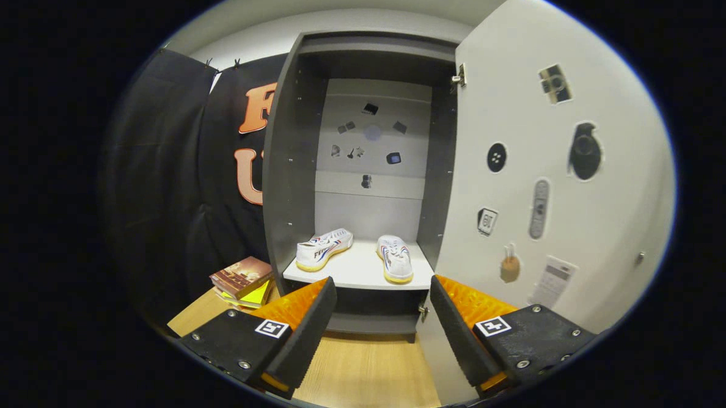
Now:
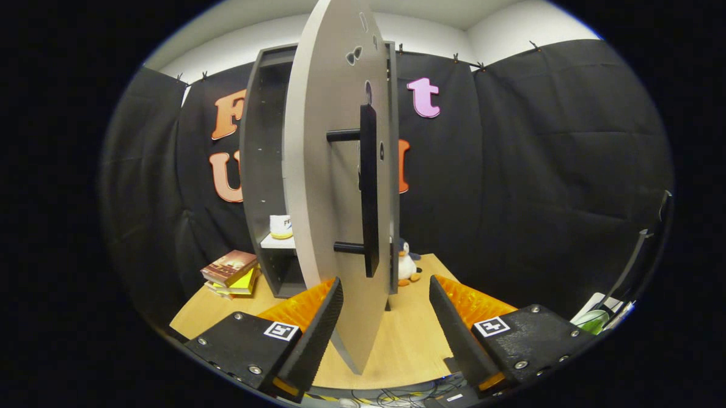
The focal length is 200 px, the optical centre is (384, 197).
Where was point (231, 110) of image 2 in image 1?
[262, 102]
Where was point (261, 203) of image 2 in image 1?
[287, 225]
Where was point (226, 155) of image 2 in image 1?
[253, 152]
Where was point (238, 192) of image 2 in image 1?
[260, 194]
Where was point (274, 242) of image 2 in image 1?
[298, 274]
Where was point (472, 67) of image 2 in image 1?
hidden
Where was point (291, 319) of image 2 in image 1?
on the gripper
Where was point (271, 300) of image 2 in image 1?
hidden
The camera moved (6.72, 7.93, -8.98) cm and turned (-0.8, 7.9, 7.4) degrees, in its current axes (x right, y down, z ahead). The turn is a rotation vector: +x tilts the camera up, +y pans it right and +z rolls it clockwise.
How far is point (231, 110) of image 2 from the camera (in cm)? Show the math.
Same point in image 1: (262, 102)
Lens distortion: too large to triangulate
Depth by eye ≈ 70.0 cm
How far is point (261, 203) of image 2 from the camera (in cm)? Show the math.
Same point in image 1: (287, 225)
Lens distortion: too large to triangulate
Depth by eye ≈ 46.0 cm
